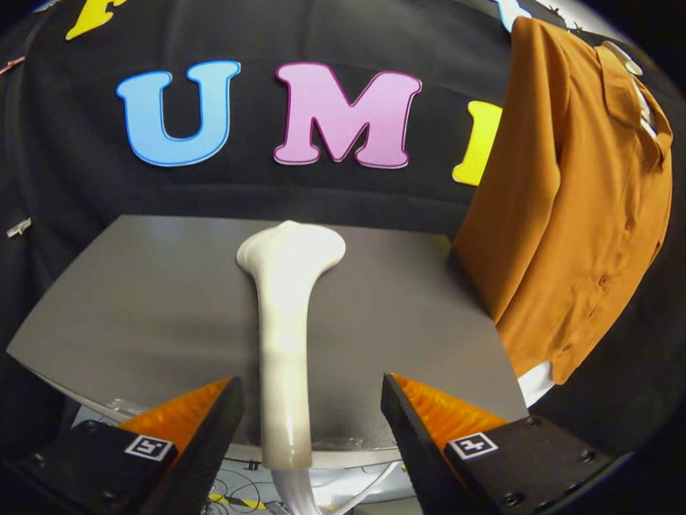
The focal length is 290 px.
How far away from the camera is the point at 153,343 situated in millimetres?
205

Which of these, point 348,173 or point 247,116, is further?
point 348,173

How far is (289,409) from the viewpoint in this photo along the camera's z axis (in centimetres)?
15.7

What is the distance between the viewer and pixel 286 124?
2.025 feet

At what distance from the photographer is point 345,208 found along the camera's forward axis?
79.1cm

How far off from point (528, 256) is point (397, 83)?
1.947ft

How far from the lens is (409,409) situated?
10.4 cm

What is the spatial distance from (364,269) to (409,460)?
10.18 inches

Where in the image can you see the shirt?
[571,205]

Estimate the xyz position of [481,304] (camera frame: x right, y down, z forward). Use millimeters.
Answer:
(159, 60, 296)

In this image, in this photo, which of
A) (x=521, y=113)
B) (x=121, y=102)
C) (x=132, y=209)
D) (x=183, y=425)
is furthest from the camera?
(x=132, y=209)

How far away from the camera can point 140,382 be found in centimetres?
17.0

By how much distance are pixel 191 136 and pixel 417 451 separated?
2.546 ft

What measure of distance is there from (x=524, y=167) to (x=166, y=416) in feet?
1.057

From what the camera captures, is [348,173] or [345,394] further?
[348,173]

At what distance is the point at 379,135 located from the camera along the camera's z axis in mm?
667

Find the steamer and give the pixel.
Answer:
(285,345)

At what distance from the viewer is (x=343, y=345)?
0.238 meters

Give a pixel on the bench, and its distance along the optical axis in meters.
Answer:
[144, 310], 0.231 meters

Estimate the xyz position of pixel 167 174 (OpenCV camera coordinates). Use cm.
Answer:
(-46.2, -26.0, 63.1)
